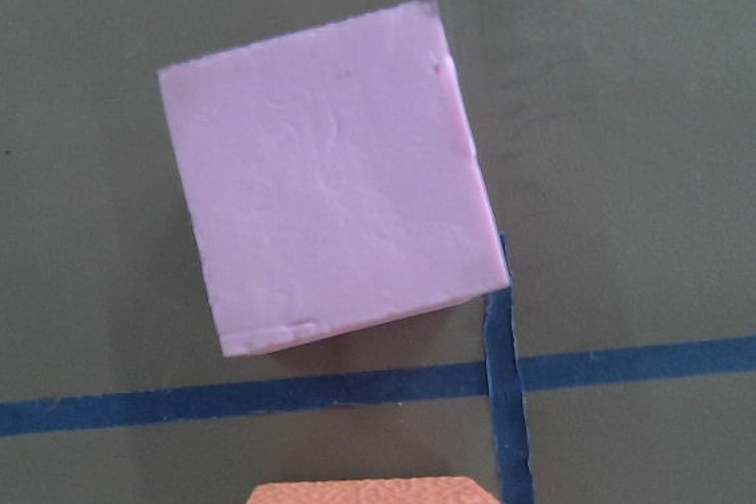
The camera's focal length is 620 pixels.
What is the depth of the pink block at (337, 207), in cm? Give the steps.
Actual span ≈ 6.4 cm
Edges: (293, 33), (368, 325)
Span in pixels = √((368 - 293)² + (325 - 33)²) = 301 px
Distance = focal length · actual span / span in pixels = 620 · 6.4 / 301 = 13.2 cm
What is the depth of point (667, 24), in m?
0.183
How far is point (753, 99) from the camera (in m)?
0.181
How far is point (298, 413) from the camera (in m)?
0.182
